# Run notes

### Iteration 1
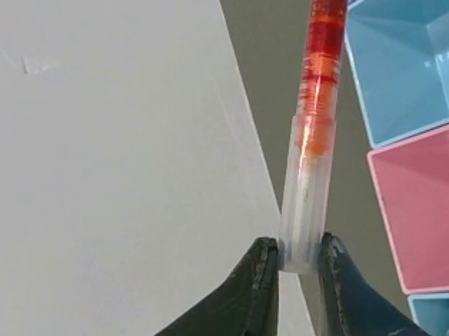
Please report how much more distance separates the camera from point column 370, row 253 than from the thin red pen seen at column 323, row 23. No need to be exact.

Roughly 24 centimetres


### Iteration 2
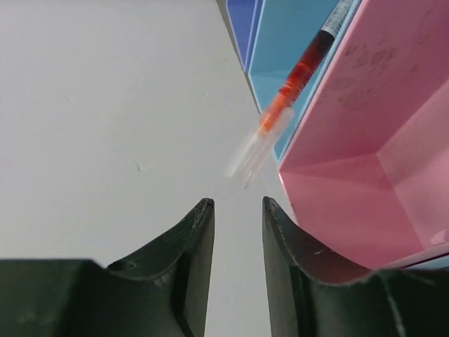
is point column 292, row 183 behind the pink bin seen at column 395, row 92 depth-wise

Yes

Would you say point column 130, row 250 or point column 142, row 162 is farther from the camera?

Point column 142, row 162

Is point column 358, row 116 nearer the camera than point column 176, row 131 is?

Yes


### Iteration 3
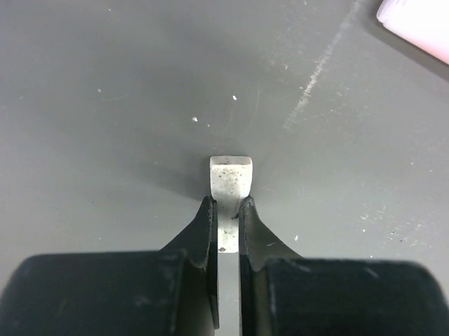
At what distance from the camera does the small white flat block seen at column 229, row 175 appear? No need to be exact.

Roughly 14 centimetres


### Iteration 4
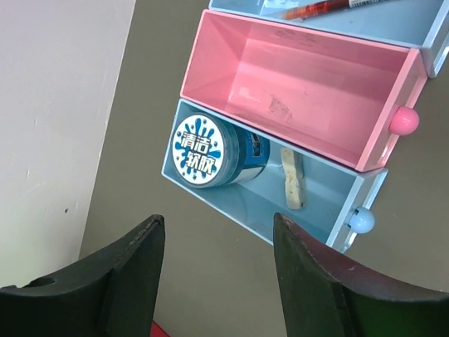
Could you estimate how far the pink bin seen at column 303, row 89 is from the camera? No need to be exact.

Roughly 30 centimetres


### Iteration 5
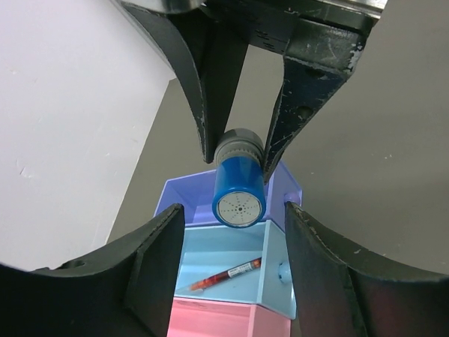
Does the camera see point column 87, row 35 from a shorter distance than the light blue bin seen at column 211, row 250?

No

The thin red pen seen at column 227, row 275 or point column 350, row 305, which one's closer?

Point column 350, row 305

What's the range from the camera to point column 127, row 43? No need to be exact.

Roughly 66 centimetres

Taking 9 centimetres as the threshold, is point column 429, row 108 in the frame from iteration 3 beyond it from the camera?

Yes


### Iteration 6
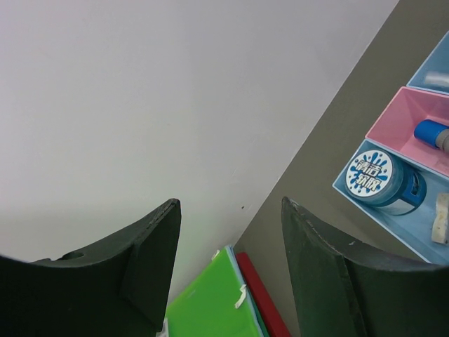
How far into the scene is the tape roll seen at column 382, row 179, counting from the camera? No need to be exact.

Roughly 30 centimetres

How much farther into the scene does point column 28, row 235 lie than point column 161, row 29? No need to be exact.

Roughly 7 centimetres

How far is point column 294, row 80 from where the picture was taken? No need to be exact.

Roughly 50 centimetres

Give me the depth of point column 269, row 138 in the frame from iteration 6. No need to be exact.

Roughly 53 centimetres

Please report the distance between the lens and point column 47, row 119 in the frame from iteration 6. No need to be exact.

Roughly 40 centimetres

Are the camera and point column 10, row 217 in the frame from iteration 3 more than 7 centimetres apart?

Yes

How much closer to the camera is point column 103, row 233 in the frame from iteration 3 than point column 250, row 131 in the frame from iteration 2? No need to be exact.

29 centimetres

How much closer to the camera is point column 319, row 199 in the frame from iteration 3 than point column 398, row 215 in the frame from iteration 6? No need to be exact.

19 centimetres

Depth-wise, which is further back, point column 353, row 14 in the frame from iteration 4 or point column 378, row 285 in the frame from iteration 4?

Point column 353, row 14 in the frame from iteration 4

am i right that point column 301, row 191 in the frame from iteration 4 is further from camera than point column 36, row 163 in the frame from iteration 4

No

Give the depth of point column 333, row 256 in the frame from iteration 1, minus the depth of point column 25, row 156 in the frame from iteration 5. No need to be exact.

-32 centimetres

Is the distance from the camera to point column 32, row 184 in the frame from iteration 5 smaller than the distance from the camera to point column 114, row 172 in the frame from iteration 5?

Yes

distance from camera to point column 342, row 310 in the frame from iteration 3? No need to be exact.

Roughly 3 centimetres

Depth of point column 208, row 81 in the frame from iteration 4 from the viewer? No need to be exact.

Roughly 31 centimetres

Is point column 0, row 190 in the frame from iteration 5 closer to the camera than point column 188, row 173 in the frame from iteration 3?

No

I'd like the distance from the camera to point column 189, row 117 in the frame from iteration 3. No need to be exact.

Roughly 13 centimetres

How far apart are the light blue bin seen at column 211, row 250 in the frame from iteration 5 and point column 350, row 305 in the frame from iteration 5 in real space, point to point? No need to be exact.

Roughly 33 centimetres

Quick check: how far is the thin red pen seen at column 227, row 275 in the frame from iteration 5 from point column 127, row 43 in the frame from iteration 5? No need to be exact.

Roughly 56 centimetres

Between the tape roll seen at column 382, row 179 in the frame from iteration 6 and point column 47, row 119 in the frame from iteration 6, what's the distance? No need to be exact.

Roughly 46 centimetres

